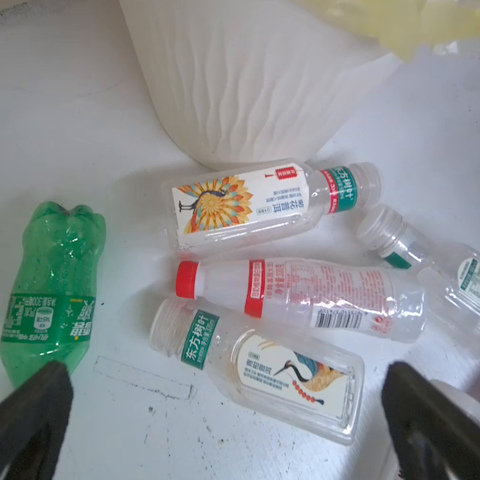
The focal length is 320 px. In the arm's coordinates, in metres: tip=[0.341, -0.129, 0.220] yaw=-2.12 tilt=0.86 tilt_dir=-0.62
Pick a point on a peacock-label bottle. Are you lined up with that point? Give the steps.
Peacock-label bottle: pixel (282, 373)
Going straight down, the gripper lands at: (207, 357)
Error right in the picture ≈ 0.052 m
Error up in the picture ≈ -0.009 m
Picture right, in the arm's axes = (cos(yaw), sin(yaw)) = (cos(-2.12), sin(-2.12)) = (-0.522, -0.853)
Picture up, in the arm's axes = (-sin(yaw), cos(yaw)) = (0.853, -0.522)
Move = error right × picture right + error up × picture up = 0.052 × (-0.522, -0.853) + (-0.009) × (0.853, -0.522) = (-0.035, -0.040) m
New position = tip + move = (0.341, -0.129) + (-0.035, -0.040) = (0.306, -0.169) m
Distance to move = √((-0.035)² + (-0.040)²) = 0.053 m
Lined up (within 0.02 m)? 0.053 ≥ 0.02, so no
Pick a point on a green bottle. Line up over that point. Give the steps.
Green bottle: pixel (51, 302)
Going straight down, the gripper lands at: (207, 357)
Error right in the picture ≈ -0.113 m
Error up in the picture ≈ 0.035 m
Picture right, in the arm's axes = (cos(yaw), sin(yaw)) = (cos(-2.12), sin(-2.12)) = (-0.522, -0.853)
Picture up, in the arm's axes = (-sin(yaw), cos(yaw)) = (0.853, -0.522)
Move = error right × picture right + error up × picture up = -0.113 × (-0.522, -0.853) + 0.035 × (0.853, -0.522) = (0.089, 0.078) m
New position = tip + move = (0.341, -0.129) + (0.089, 0.078) = (0.430, -0.051) m
Distance to move = √(0.089² + 0.078²) = 0.118 m
Lined up before moving (within 0.02 m)? 0.118 ≥ 0.02, so no
